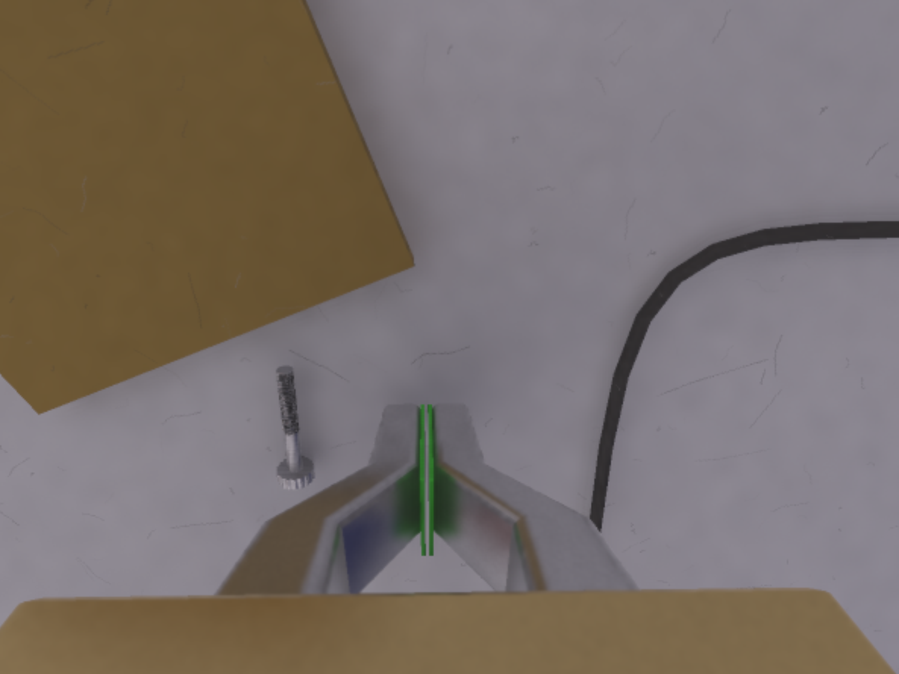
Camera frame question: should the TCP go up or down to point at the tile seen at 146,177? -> Up.
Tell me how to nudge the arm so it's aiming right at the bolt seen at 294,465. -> Left: 3.4 cm and down: 1.2 cm.
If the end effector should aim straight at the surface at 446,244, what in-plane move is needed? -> Right: 0.5 cm and up: 4.3 cm.
